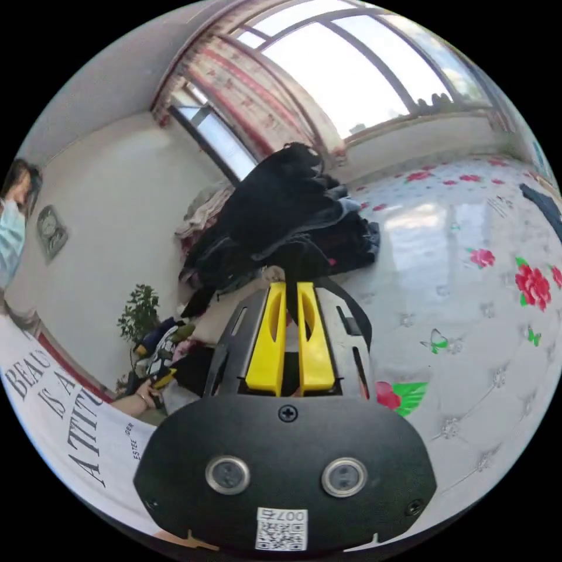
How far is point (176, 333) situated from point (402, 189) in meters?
1.403

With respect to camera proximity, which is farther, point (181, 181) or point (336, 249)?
point (181, 181)

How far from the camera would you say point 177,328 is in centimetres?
69.8

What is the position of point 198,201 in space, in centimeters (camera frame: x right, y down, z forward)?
(-78.2, -80.3, 130.5)

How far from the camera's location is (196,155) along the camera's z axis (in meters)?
1.391

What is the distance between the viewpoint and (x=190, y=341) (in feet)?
2.340

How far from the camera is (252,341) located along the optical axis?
0.246ft

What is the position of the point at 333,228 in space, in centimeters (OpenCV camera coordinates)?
(14.0, -16.1, 42.0)

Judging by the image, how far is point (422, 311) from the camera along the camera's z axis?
26.2cm

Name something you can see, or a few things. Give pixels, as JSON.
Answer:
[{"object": "window", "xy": [363, 76]}]

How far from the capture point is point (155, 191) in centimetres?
110.8

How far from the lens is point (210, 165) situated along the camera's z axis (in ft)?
5.094

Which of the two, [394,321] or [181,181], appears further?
[181,181]

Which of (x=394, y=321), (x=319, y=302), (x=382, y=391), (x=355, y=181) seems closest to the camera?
(x=319, y=302)

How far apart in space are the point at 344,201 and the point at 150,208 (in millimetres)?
1600

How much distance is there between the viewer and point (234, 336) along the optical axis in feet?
0.254

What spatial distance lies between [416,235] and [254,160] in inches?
69.55
